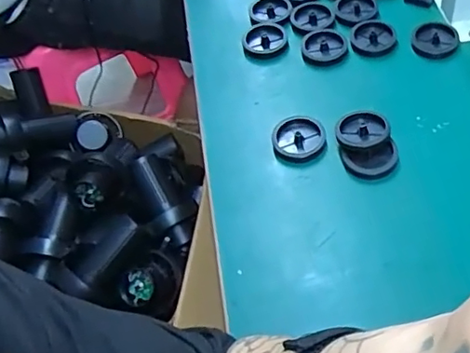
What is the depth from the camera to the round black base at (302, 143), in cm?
55.9
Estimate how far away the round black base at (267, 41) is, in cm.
65.7
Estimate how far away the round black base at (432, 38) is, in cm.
63.7
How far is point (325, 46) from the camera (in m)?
0.641
